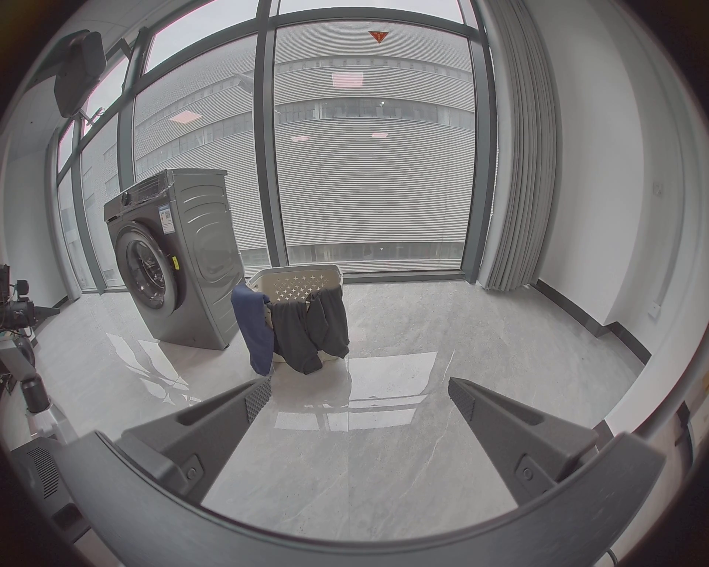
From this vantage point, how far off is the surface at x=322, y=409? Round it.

23 inches

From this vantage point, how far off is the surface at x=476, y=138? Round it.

41 inches

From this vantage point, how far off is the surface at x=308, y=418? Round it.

22 inches

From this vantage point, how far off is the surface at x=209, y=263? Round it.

29 inches

